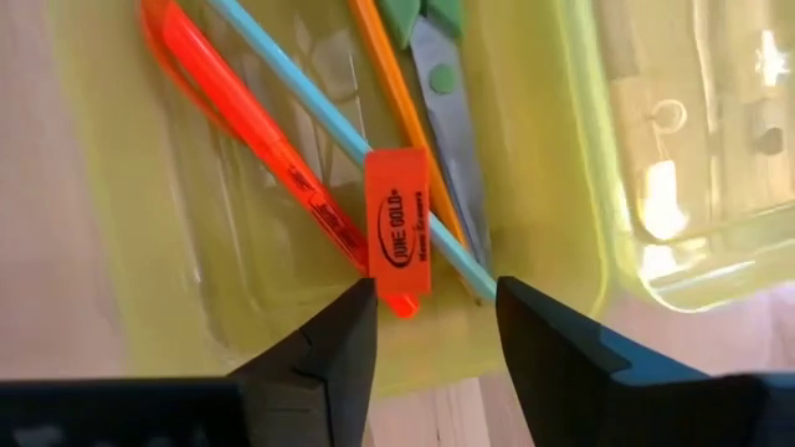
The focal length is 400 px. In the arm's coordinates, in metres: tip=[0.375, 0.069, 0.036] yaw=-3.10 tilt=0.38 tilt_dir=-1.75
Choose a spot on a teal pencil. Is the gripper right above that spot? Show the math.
Teal pencil: at (298, 75)
Going straight down, the gripper lands at: (424, 276)
Error right in the image ≈ -0.044 m
Error up in the image ≈ 0.069 m
Image right, in the arm's axes = (cos(yaw), sin(yaw)) = (cos(-3.10), sin(-3.10)) = (-0.999, -0.042)
Image up, in the arm's axes = (-sin(yaw), cos(yaw)) = (0.042, -0.999)
Move = error right · image right + error up · image up = -0.044 · (-0.999, -0.042) + 0.069 · (0.042, -0.999) = (0.047, -0.067) m
Target = tip + move = (0.375, 0.069) + (0.047, -0.067) = (0.422, 0.002) m
Distance to move = √(0.047² + (-0.067)²) = 0.082 m
Lined up (within 0.02 m)? 0.082 ≥ 0.02, so no
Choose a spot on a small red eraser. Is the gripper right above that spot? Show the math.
Small red eraser: at (398, 234)
Going straight down, the gripper lands at: (424, 276)
Error right in the image ≈ -0.011 m
Error up in the image ≈ 0.015 m
Image right, in the arm's axes = (cos(yaw), sin(yaw)) = (cos(-3.10), sin(-3.10)) = (-0.999, -0.042)
Image up, in the arm's axes = (-sin(yaw), cos(yaw)) = (0.042, -0.999)
Move = error right · image right + error up · image up = -0.011 · (-0.999, -0.042) + 0.015 · (0.042, -0.999) = (0.012, -0.015) m
Target = tip + move = (0.375, 0.069) + (0.012, -0.015) = (0.387, 0.054) m
Distance to move = √(0.012² + (-0.015)²) = 0.019 m
Lined up (within 0.02 m)? 0.019 < 0.02, so yes
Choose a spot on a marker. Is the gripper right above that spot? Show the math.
Marker: at (236, 112)
Going straight down, the gripper lands at: (424, 276)
Error right in the image ≈ -0.062 m
Error up in the image ≈ 0.054 m
Image right, in the arm's axes = (cos(yaw), sin(yaw)) = (cos(-3.10), sin(-3.10)) = (-0.999, -0.042)
Image up, in the arm's axes = (-sin(yaw), cos(yaw)) = (0.042, -0.999)
Move = error right · image right + error up · image up = -0.062 · (-0.999, -0.042) + 0.054 · (0.042, -0.999) = (0.064, -0.051) m
Target = tip + move = (0.375, 0.069) + (0.064, -0.051) = (0.439, 0.018) m
Distance to move = √(0.064² + (-0.051)²) = 0.082 m
Lined up (within 0.02 m)? 0.082 ≥ 0.02, so no
